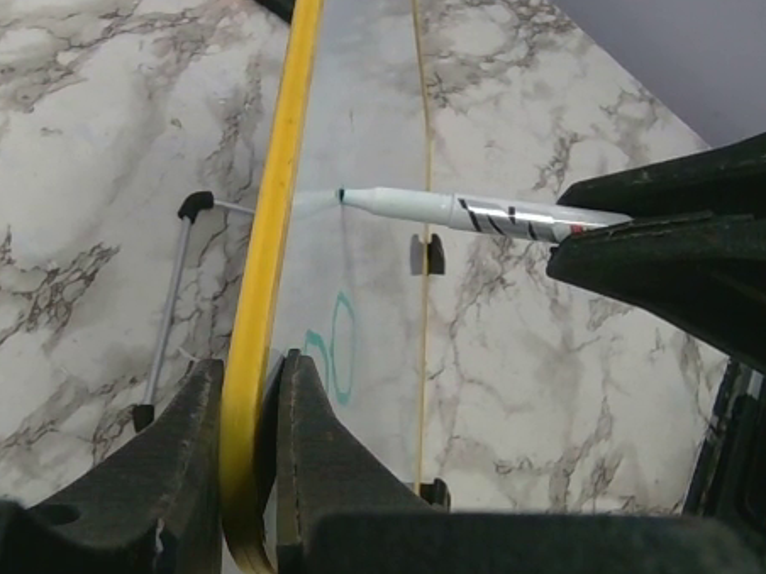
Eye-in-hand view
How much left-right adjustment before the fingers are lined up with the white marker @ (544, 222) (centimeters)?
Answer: right 7.5 cm
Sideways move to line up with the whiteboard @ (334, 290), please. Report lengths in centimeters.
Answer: right 1.9 cm
